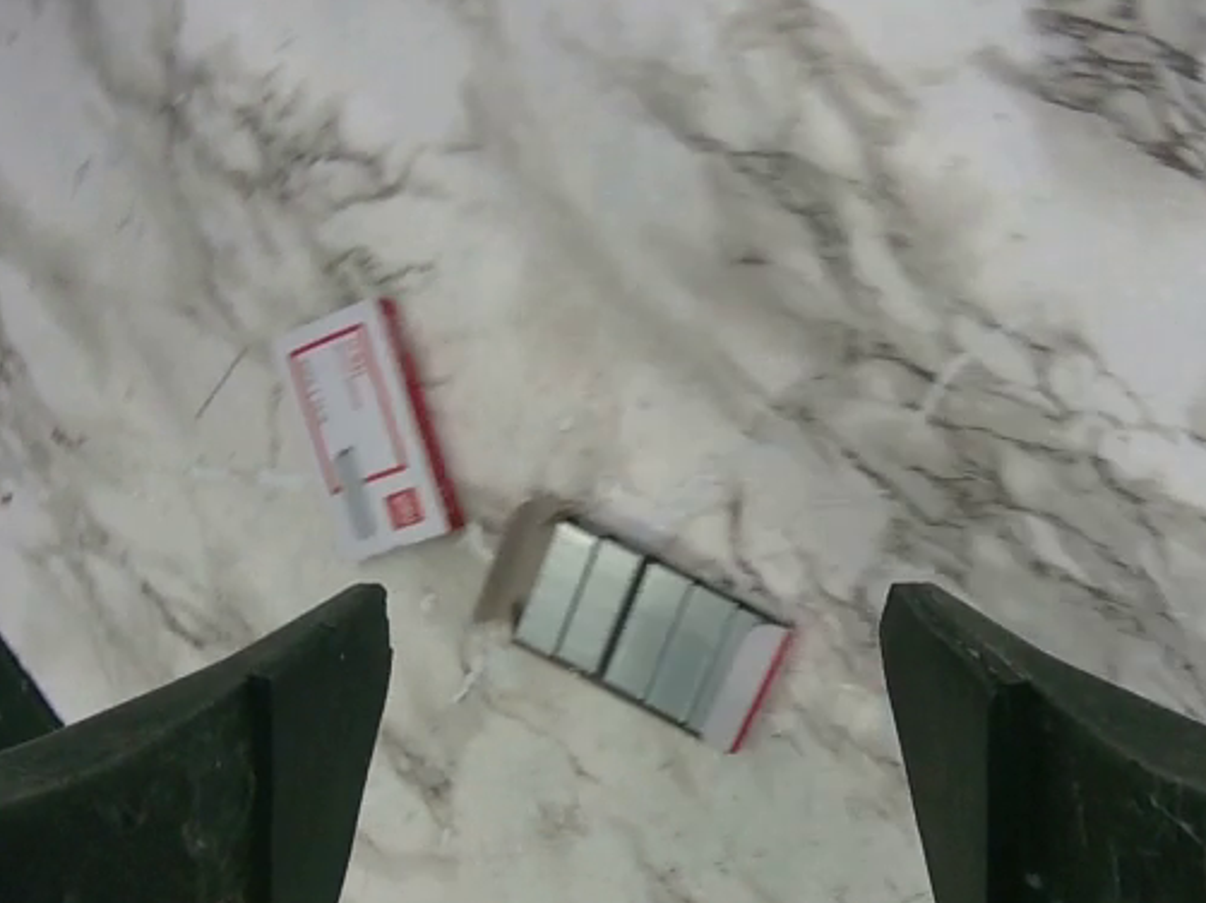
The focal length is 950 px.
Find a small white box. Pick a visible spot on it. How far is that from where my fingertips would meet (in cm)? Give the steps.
Where the fingertips would meet: at (636, 598), depth: about 14.9 cm
Small white box: at (351, 371), depth: about 26.4 cm
Ahead = object depth - fingertip depth = 26.4 - 14.9 = 11.5 cm
Right of the fingertips: about -8.5 cm
Down from the fingertips: about -4.9 cm
Total distance = sqrt(ahead^2 + right^2 + down^2) = sqrt(11.5^2 + (-8.5)^2 + (-4.9)^2) = 15.1 cm
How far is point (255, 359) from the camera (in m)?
0.29
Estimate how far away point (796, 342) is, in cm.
23.8
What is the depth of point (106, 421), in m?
0.31
